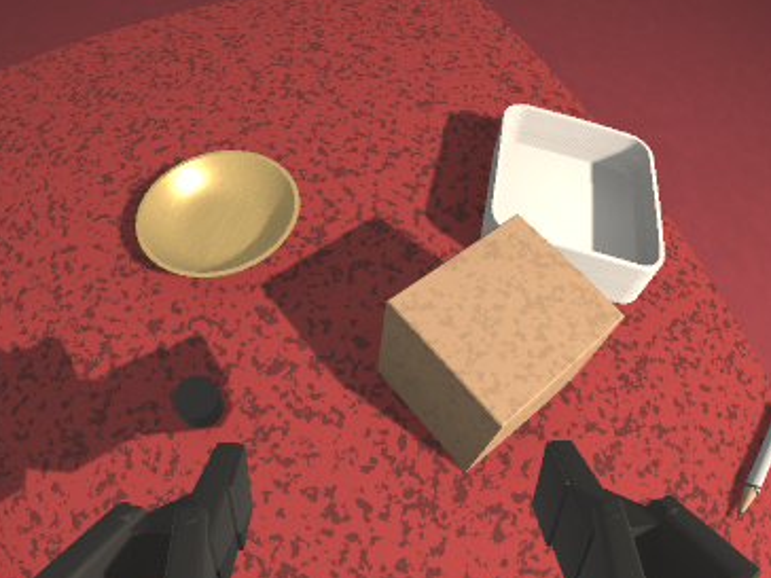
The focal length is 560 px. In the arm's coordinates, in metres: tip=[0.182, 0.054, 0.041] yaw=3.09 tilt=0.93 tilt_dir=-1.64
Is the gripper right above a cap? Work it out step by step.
Cap: pixel (198, 401)
Going straight down, the gripper lands at: (371, 540)
Gap right in the picture ≈ -0.090 m
Gap up in the picture ≈ 0.066 m
Picture right, in the arm's axes = (cos(yaw), sin(yaw)) = (cos(3.09), sin(3.09)) = (-0.999, 0.052)
Picture up, in the arm's axes = (-sin(yaw), cos(yaw)) = (-0.052, -0.999)
Move = gap right × picture right + gap up × picture up = -0.090 × (-0.999, 0.052) + 0.066 × (-0.052, -0.999) = (0.086, -0.071) m
Goal = tip + move = (0.182, 0.054) + (0.086, -0.071) = (0.268, -0.017) m
Distance to move = √(0.086² + (-0.071)²) = 0.112 m
Lined up (within 0.02 m)? 0.112 ≥ 0.02, so no
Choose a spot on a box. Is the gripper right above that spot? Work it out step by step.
Box: pixel (492, 337)
Going straight down, the gripper lands at: (371, 540)
Gap right in the picture ≈ 0.047 m
Gap up in the picture ≈ 0.074 m
Picture right, in the arm's axes = (cos(yaw), sin(yaw)) = (cos(3.09), sin(3.09)) = (-0.999, 0.052)
Picture up, in the arm's axes = (-sin(yaw), cos(yaw)) = (-0.052, -0.999)
Move = gap right × picture right + gap up × picture up = 0.047 × (-0.999, 0.052) + 0.074 × (-0.052, -0.999) = (-0.051, -0.071) m
Goal = tip + move = (0.182, 0.054) + (-0.051, -0.071) = (0.131, -0.017) m
Distance to move = √((-0.051)² + (-0.071)²) = 0.087 m
Lined up (within 0.02 m)? 0.087 ≥ 0.02, so no
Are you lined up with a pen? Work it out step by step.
Pen: pixel (765, 458)
Going straight down, the gripper lands at: (371, 540)
Gap right in the picture ≈ 0.238 m
Gap up in the picture ≈ 0.028 m
Picture right, in the arm's axes = (cos(yaw), sin(yaw)) = (cos(3.09), sin(3.09)) = (-0.999, 0.052)
Picture up, in the arm's axes = (-sin(yaw), cos(yaw)) = (-0.052, -0.999)
Move = gap right × picture right + gap up × picture up = 0.238 × (-0.999, 0.052) + 0.028 × (-0.052, -0.999) = (-0.239, -0.016) m
Goal = tip + move = (0.182, 0.054) + (-0.239, -0.016) = (-0.057, 0.038) m
Distance to move = √((-0.239)² + (-0.016)²) = 0.240 m
Lined up (within 0.02 m)? 0.240 ≥ 0.02, so no
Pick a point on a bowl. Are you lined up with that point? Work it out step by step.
Bowl: pixel (217, 214)
Going straight down, the gripper lands at: (371, 540)
Gap right in the picture ≈ -0.098 m
Gap up in the picture ≈ 0.198 m
Picture right, in the arm's axes = (cos(yaw), sin(yaw)) = (cos(3.09), sin(3.09)) = (-0.999, 0.052)
Picture up, in the arm's axes = (-sin(yaw), cos(yaw)) = (-0.052, -0.999)
Move = gap right × picture right + gap up × picture up = -0.098 × (-0.999, 0.052) + 0.198 × (-0.052, -0.999) = (0.088, -0.203) m
Goal = tip + move = (0.182, 0.054) + (0.088, -0.203) = (0.270, -0.149) m
Distance to move = √(0.088² + (-0.203)²) = 0.221 m
Lined up (within 0.02 m)? 0.221 ≥ 0.02, so no
